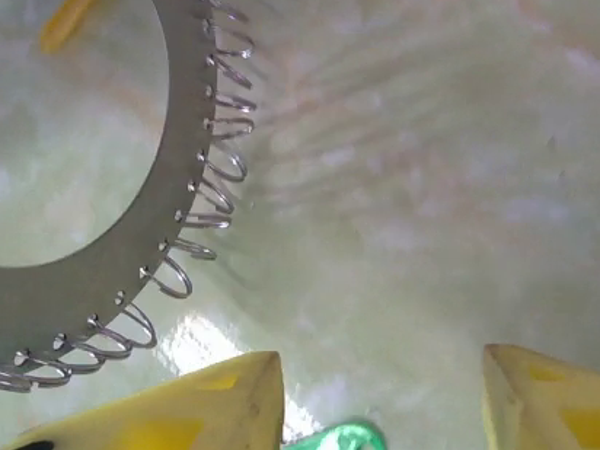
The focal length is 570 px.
best vertical move in the frame to get away from the yellow-orange key at 73,10: down
As seen in the photo, from the yellow-orange key at 73,10 the gripper is off to the right.
